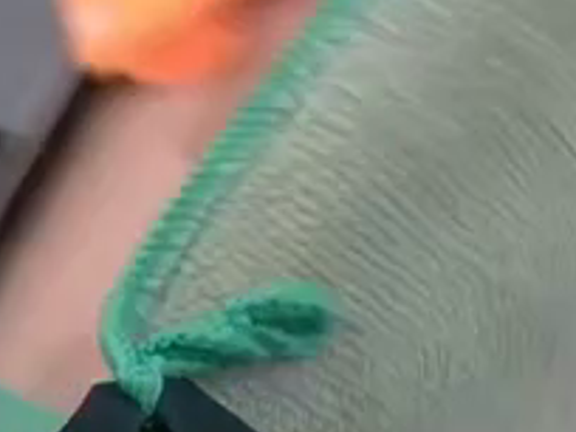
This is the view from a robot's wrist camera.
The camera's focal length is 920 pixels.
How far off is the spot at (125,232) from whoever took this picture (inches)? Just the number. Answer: 21.4
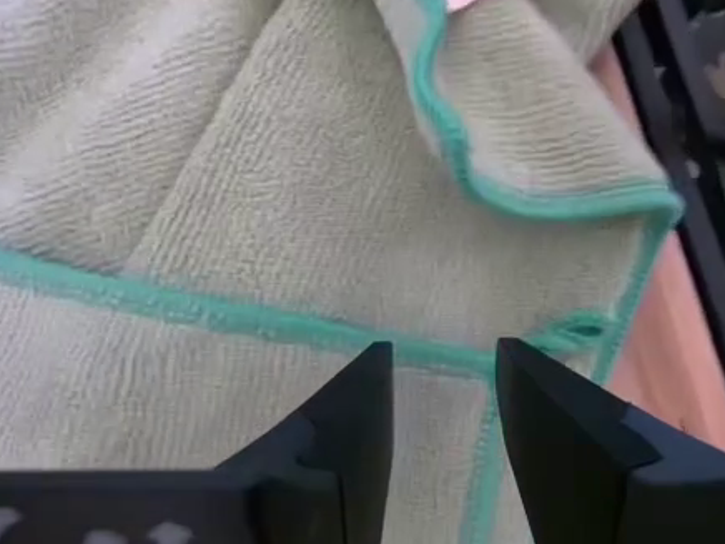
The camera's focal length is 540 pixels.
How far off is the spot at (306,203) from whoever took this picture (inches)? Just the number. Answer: 5.0
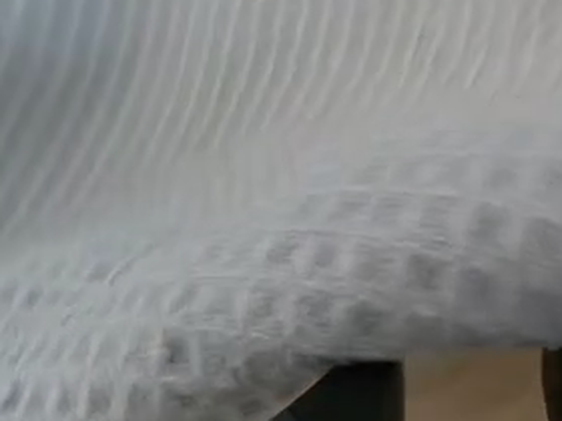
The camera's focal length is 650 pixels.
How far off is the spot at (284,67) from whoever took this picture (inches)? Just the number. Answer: 7.5
